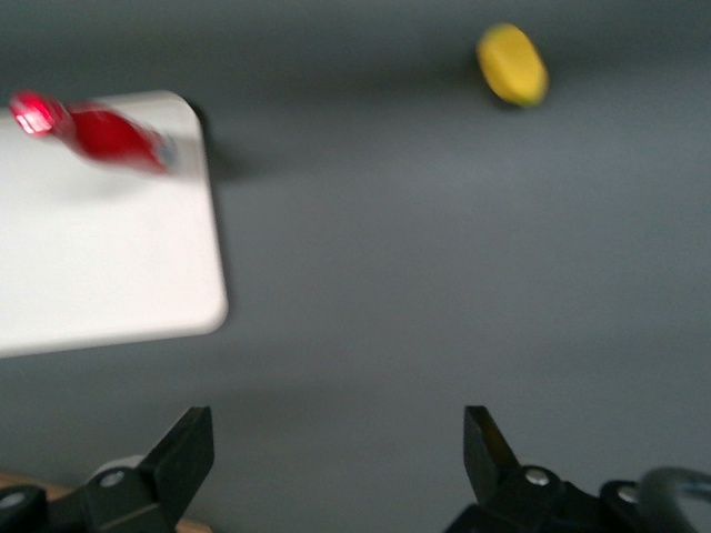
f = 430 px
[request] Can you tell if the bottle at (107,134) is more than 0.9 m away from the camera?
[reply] No
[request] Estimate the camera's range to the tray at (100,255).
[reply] 0.493 m
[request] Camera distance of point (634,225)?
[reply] 0.505 m
